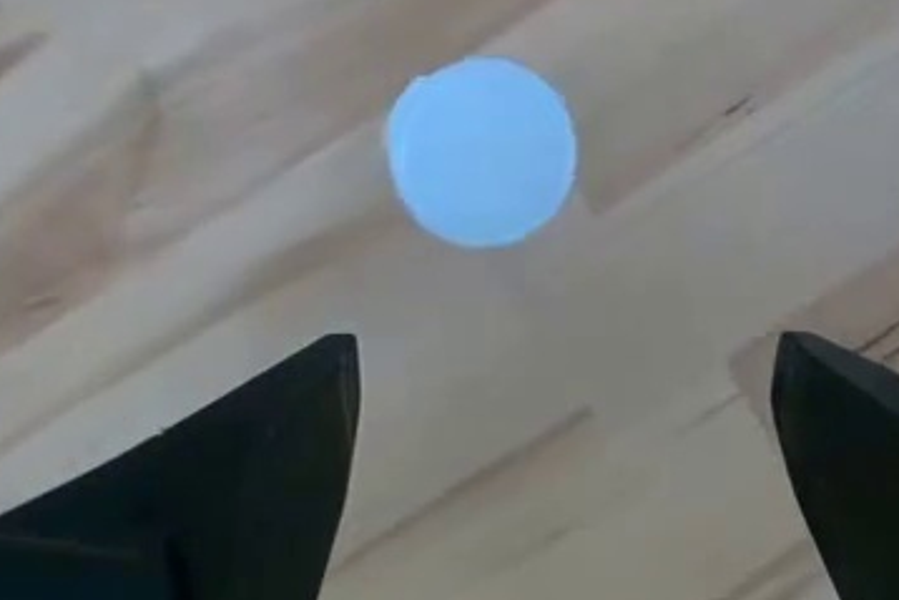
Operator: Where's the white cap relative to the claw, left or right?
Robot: left
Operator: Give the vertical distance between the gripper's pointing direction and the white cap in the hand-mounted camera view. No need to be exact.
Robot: 3 centimeters up
